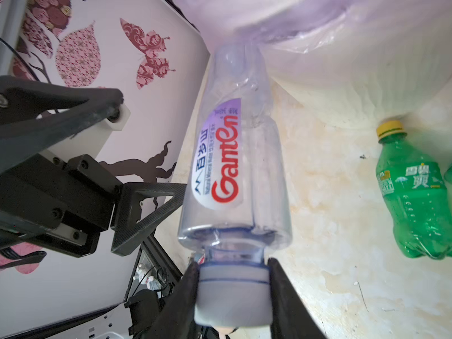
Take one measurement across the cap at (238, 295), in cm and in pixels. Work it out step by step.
True span ≈ 2.9 cm
Edge pixels: (197, 295), (270, 295)
Span in the image = 270 - 197 = 73 px
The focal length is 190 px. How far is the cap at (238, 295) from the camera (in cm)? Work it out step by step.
Depth = focal length * true span / span in the image = 190 * 2.9 / 73 = 7.5 cm
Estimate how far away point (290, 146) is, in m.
0.398
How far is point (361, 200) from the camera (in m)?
0.299
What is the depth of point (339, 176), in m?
0.326
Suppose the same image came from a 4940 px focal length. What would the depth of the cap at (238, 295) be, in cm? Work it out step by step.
Depth = focal length * true span / span in the image = 4940 * 2.9 / 73 = 196.2 cm
